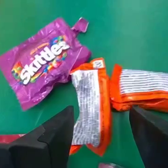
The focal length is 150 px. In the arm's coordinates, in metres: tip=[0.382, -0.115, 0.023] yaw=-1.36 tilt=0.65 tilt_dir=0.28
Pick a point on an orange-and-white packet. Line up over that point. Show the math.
Orange-and-white packet: at (89, 112)
Where the gripper would land: (101, 113)
Offset right in the image ≈ -0.010 m
Offset up in the image ≈ 0.001 m
Image right, in the arm's axes = (cos(yaw), sin(yaw)) = (cos(-1.36), sin(-1.36)) = (0.209, -0.978)
Image up, in the arm's axes = (-sin(yaw), cos(yaw)) = (0.978, 0.209)
Move = offset right * image right + offset up * image up = -0.010 * (0.209, -0.978) + 0.001 * (0.978, 0.209) = (-0.001, 0.010) m
Goal = tip + move = (0.382, -0.115) + (-0.001, 0.010) = (0.381, -0.105) m
Distance to move = sqrt((-0.001)^2 + 0.010^2) = 0.010 m
Lined up before the move (within 0.02 m)? 0.010 < 0.02, so yes
